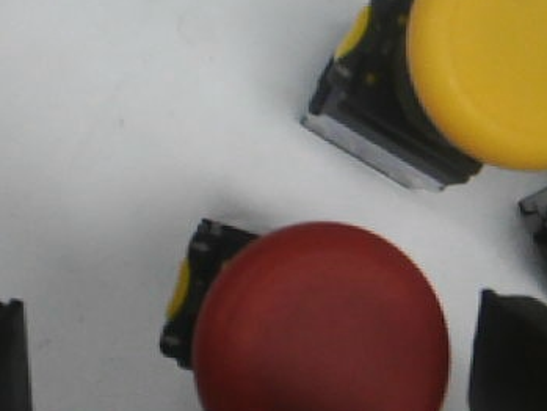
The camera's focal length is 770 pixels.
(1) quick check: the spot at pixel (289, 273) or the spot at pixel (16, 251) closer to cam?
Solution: the spot at pixel (289, 273)
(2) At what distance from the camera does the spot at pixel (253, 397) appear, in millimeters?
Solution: roughly 110 mm
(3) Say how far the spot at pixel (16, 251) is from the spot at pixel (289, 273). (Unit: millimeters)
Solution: roughly 90 mm
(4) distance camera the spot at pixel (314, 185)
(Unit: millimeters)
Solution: roughly 189 mm
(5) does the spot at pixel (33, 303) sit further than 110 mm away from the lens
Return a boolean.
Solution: true
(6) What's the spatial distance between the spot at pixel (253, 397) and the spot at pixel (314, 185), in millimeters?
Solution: roughly 87 mm
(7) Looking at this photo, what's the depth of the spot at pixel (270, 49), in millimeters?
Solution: roughly 188 mm
